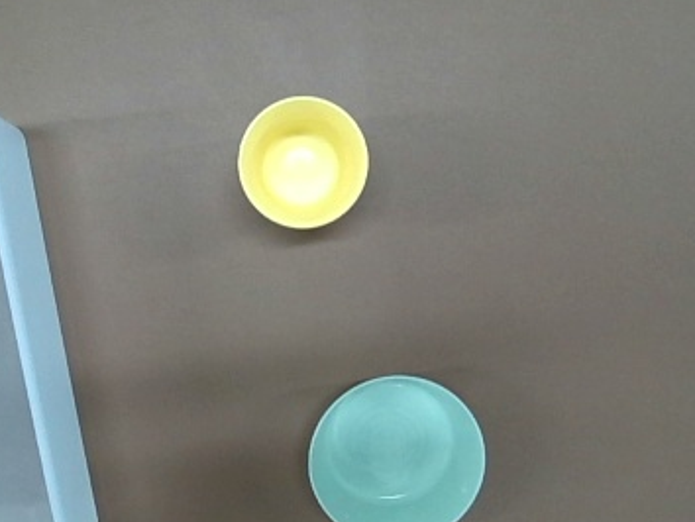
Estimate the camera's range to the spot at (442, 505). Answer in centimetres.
54.7 centimetres.
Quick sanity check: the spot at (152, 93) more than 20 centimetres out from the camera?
Yes
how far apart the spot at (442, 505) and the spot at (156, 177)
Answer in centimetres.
Best guess: 31.0 centimetres.
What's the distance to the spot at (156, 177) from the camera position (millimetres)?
The camera is 524 millimetres from the spot at (156, 177).
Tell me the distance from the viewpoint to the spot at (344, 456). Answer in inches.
It's about 21.9 inches away.
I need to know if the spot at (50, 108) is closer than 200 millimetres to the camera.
No
